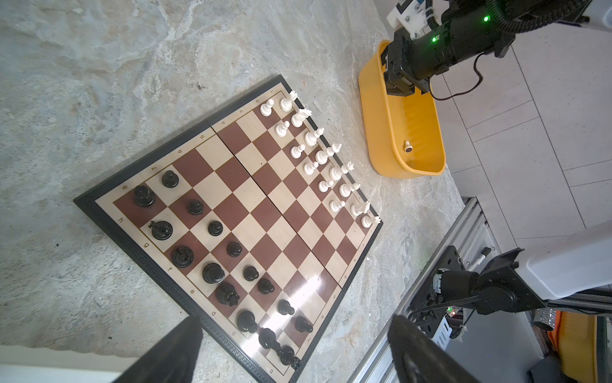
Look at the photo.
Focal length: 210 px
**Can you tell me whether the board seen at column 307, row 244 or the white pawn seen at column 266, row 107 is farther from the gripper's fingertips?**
the white pawn

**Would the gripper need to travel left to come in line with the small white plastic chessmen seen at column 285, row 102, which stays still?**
yes

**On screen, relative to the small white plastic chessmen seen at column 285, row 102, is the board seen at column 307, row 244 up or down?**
down

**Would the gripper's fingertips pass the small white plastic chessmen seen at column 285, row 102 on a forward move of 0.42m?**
yes

